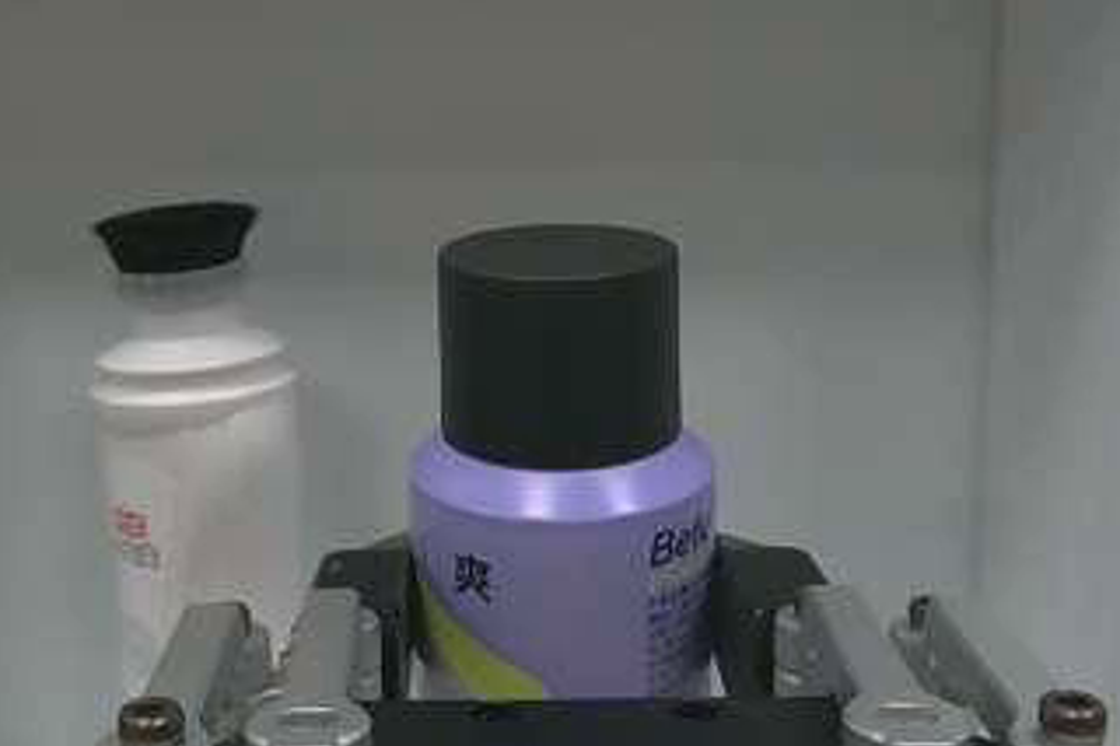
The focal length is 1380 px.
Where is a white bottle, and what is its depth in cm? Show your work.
Pixel: (194, 394)
Opposite edges: (101, 454), (296, 436)
Size in the image = sqrt((296 - 101)^2 + (454 - 436)^2) = 196 px
Real size: about 3.8 cm
Depth = focal length * real size / size in the image = 1380 * 3.8 / 196 = 26.8 cm
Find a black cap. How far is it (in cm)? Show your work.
Pixel: (173, 236)
Opposite edges: (108, 246), (247, 231)
Size in the image = sqrt((247 - 108)^2 + (246 - 231)^2) = 140 px
Real size: about 2.7 cm
Depth = focal length * real size / size in the image = 1380 * 2.7 / 140 = 26.6 cm
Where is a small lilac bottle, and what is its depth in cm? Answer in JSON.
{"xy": [561, 492], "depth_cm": 18.0}
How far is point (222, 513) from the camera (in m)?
0.267
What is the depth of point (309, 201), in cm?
34.0
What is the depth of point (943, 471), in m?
0.347
